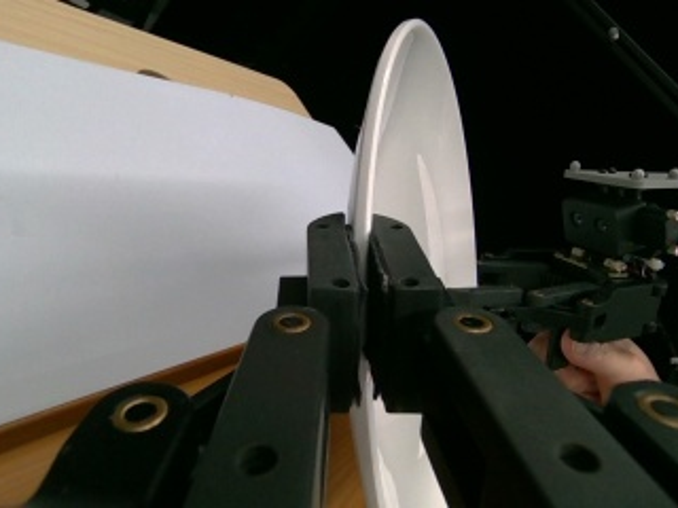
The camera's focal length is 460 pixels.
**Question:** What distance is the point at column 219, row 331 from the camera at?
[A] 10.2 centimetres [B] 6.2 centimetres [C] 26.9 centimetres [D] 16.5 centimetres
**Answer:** C

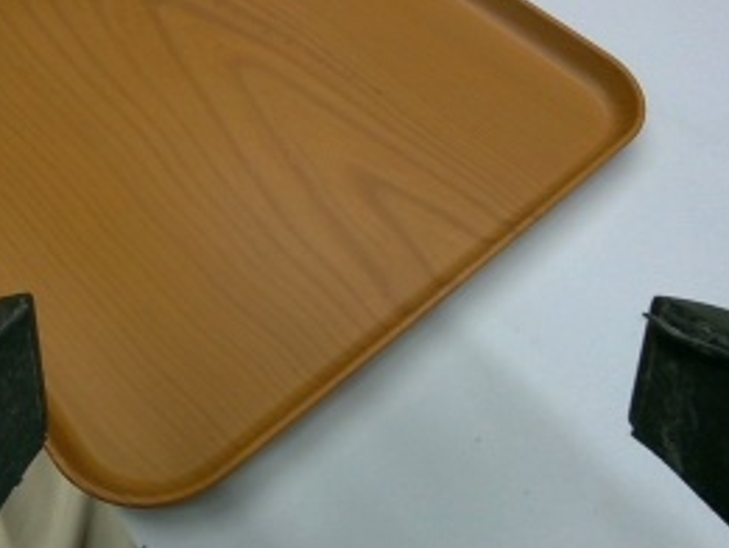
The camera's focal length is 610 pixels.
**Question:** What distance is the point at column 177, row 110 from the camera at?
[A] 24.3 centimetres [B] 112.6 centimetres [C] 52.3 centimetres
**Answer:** A

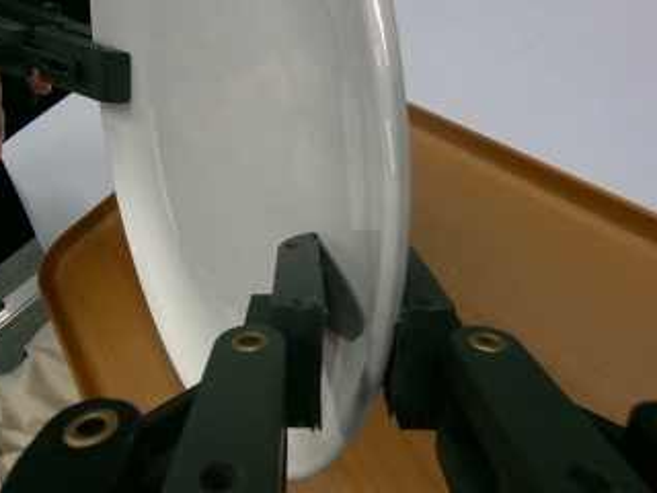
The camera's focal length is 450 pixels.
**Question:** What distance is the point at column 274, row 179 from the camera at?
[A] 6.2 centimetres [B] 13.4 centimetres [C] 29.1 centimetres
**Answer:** B

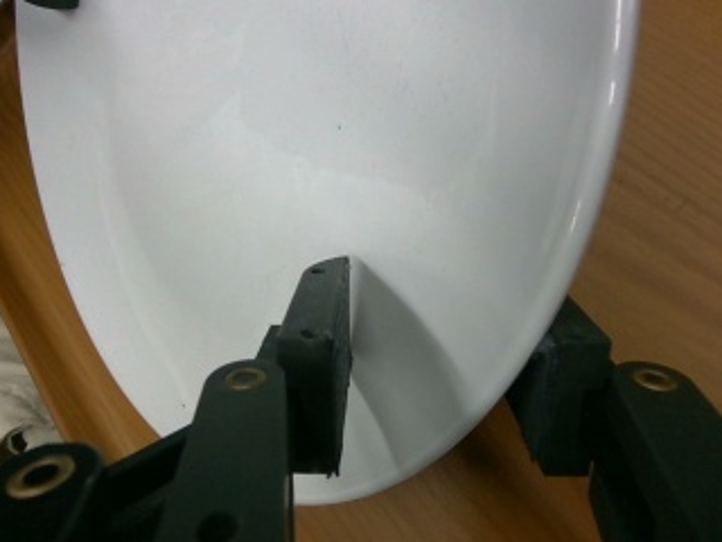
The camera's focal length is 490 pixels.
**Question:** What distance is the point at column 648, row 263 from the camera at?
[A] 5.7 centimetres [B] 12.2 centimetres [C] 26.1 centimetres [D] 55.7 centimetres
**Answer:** B

